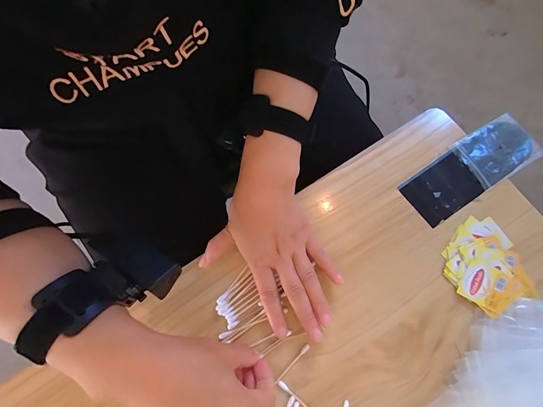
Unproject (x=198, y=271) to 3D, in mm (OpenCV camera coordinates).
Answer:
(-74, 72, 318)

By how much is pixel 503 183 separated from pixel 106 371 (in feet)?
1.356

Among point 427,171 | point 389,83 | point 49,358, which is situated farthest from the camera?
point 389,83

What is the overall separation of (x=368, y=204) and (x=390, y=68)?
0.874 meters

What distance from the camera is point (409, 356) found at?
27.5 cm

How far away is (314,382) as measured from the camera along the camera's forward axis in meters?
0.277

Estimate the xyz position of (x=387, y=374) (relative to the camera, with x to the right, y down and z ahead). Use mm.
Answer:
(114, 166, 273)

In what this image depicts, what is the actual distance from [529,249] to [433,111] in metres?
0.191

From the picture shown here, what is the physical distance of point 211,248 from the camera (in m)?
0.308

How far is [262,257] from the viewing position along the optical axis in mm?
288

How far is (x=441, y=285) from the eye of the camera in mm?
290

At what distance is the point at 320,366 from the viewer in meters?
0.281

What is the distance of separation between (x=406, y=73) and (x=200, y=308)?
1.014 metres

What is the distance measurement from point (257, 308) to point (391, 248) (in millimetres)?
154

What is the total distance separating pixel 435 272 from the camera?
293 mm

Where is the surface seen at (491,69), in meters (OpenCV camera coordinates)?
(0.853, -0.514, 1.066)

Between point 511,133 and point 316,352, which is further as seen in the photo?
point 511,133

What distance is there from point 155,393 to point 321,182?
0.241 meters

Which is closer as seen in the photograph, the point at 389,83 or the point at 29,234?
the point at 29,234

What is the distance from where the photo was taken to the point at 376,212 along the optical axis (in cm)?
31.9

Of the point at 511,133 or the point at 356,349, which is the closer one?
the point at 356,349

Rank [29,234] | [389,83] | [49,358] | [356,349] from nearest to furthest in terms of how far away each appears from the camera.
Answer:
[49,358] < [29,234] < [356,349] < [389,83]

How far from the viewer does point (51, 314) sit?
193 millimetres
